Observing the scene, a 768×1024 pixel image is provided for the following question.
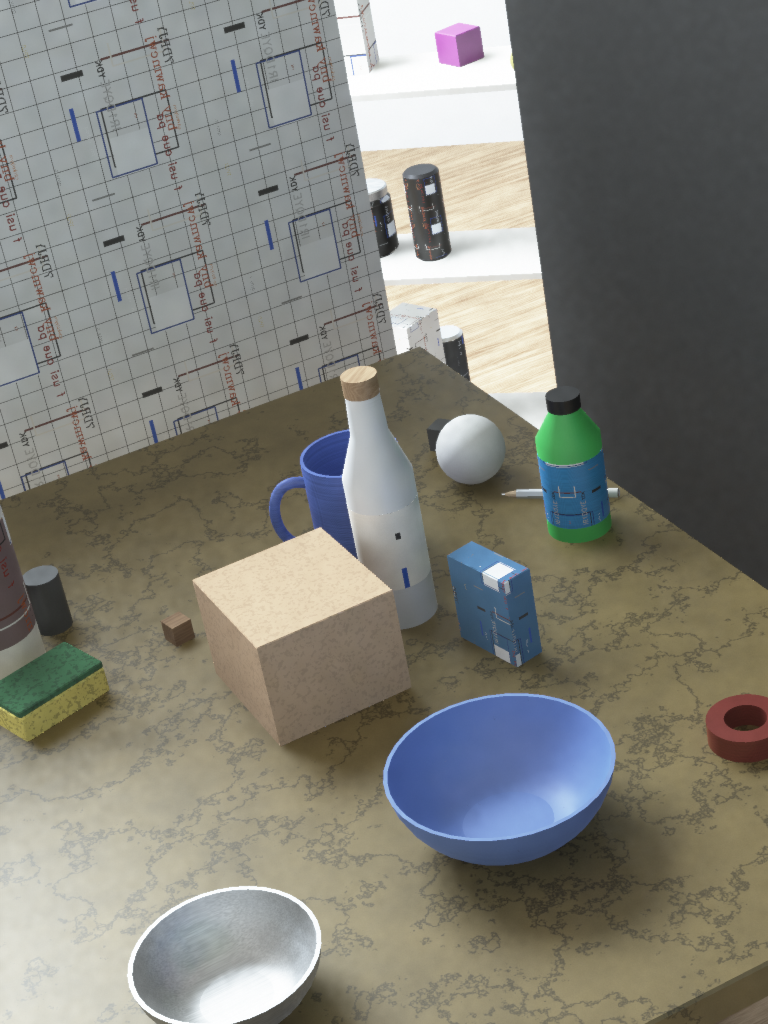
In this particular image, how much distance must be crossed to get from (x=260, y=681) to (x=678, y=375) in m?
0.669

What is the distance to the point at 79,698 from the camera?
62.80 inches

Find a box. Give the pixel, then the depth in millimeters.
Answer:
(303,634), 1476 millimeters

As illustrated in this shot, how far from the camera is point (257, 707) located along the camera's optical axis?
152.8 centimetres

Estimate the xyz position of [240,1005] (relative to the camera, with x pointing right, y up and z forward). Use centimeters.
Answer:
(-9.6, -32.9, 126.1)

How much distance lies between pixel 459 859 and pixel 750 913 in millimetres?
201

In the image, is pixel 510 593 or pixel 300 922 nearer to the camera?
pixel 300 922

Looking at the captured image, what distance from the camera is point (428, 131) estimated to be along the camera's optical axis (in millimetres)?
4858

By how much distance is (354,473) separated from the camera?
1.561 meters

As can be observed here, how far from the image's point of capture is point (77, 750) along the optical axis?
1.551 metres

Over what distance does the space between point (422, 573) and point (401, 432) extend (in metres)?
0.355

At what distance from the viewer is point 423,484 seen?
1.837m

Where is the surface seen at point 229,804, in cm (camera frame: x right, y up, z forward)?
(-11.9, -22.5, 145.6)

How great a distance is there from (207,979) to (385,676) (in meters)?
0.329

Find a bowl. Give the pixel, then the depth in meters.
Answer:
(227, 959), 1.298 meters

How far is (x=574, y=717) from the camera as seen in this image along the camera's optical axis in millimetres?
1396

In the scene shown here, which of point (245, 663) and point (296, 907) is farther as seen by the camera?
point (245, 663)

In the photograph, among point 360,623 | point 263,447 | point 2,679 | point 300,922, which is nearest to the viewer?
point 300,922

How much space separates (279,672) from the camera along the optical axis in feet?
4.854
